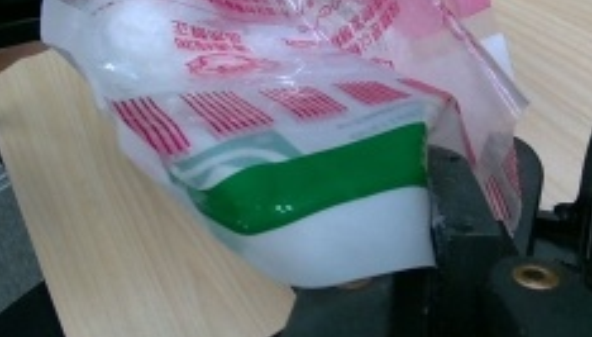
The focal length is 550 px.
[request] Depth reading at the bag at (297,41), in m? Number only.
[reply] 0.143
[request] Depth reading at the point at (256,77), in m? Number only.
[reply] 0.126
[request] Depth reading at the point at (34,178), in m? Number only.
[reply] 0.361
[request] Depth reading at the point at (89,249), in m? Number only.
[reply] 0.315
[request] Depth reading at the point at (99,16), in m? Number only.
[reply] 0.137
